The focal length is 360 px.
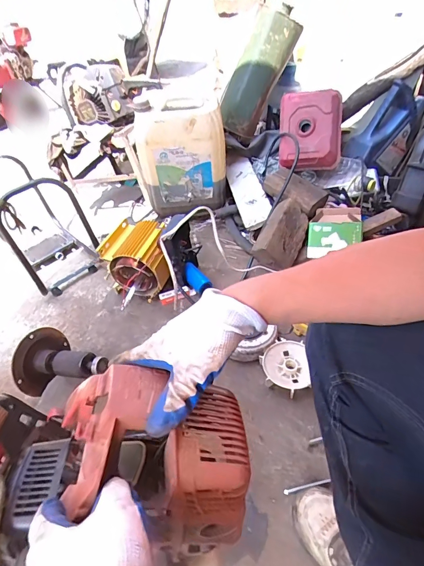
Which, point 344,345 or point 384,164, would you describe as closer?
point 344,345

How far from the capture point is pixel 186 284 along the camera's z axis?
3.421ft

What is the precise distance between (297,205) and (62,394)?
0.793 metres

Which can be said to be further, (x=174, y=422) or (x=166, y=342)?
(x=166, y=342)

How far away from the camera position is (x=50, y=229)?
5.772 ft

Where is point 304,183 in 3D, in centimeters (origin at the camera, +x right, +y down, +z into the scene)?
(28.2, -30.5, 108.9)

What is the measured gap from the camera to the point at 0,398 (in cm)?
39.4

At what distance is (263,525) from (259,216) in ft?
2.556

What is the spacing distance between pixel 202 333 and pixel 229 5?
1.777m

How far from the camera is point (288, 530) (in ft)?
1.997

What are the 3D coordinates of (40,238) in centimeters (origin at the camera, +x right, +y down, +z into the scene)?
(-85.0, -22.0, 178.2)

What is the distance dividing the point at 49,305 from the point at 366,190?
44.76 inches

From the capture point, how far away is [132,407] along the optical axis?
310mm

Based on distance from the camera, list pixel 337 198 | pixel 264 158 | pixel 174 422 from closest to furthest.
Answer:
1. pixel 174 422
2. pixel 337 198
3. pixel 264 158

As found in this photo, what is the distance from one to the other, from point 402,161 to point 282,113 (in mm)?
443

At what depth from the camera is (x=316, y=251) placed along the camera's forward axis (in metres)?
0.918

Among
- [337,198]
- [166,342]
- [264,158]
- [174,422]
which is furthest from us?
[264,158]

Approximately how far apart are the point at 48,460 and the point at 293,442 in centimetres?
48.8

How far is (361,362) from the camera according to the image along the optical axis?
1.181 feet

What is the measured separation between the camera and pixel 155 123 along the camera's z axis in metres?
1.097

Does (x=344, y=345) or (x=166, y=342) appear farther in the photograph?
(x=344, y=345)

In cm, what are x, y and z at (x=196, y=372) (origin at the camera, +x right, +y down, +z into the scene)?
(-1.3, 7.6, 30.4)

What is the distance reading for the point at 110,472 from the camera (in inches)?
11.62
